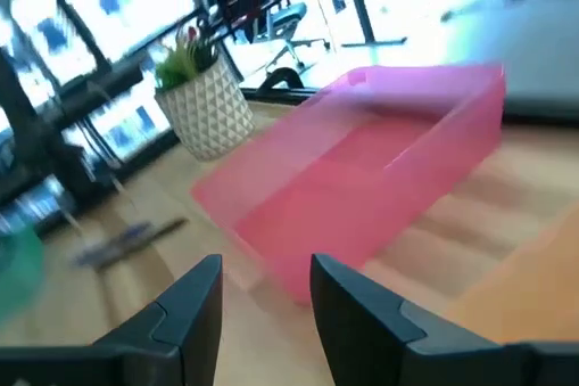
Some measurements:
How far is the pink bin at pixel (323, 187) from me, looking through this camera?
40.7 cm
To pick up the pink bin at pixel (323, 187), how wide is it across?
26.2 cm
